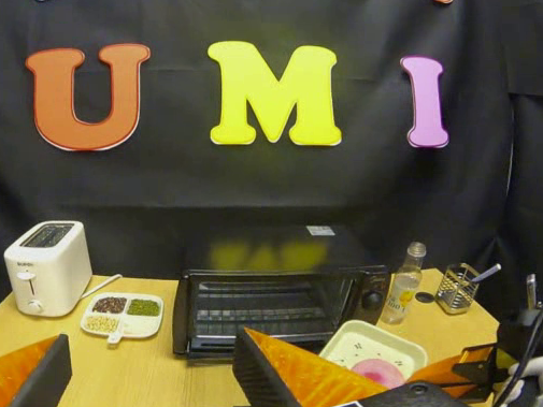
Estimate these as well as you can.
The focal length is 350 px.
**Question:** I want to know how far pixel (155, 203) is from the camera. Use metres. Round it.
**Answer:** Pixel (155, 203) sits about 0.82 metres away.

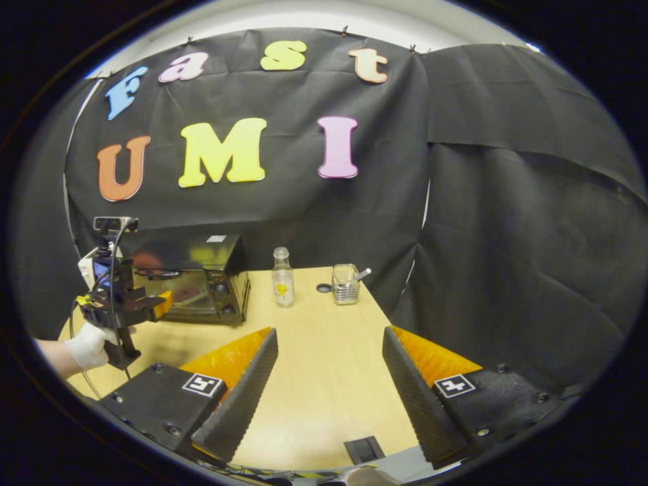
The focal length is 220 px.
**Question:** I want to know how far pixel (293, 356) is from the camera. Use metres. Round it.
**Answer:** Pixel (293, 356) sits about 0.41 metres away.

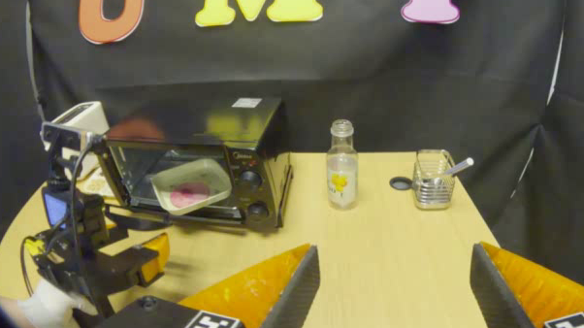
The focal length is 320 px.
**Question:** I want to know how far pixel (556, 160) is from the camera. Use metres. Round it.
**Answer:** Pixel (556, 160) sits about 0.63 metres away.

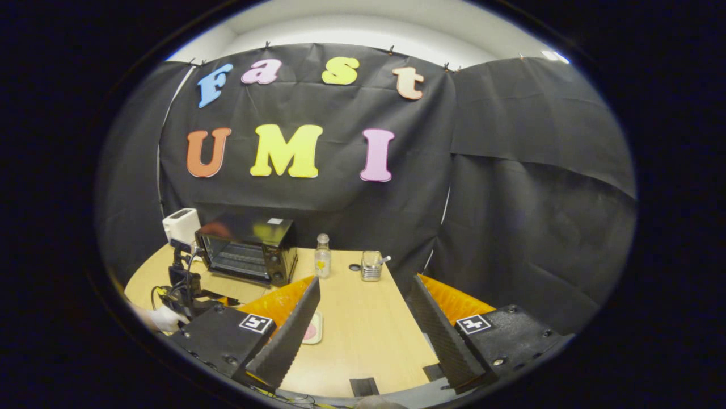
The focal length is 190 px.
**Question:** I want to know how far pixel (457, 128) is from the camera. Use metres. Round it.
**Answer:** Pixel (457, 128) sits about 0.80 metres away.

